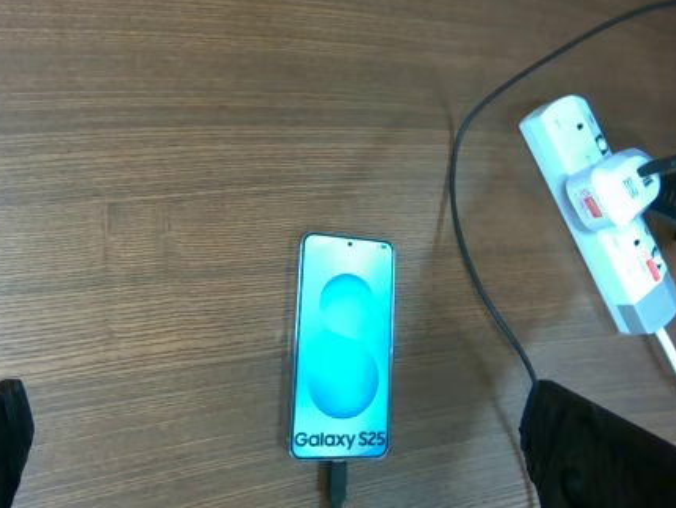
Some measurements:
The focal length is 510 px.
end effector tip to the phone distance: 0.254m
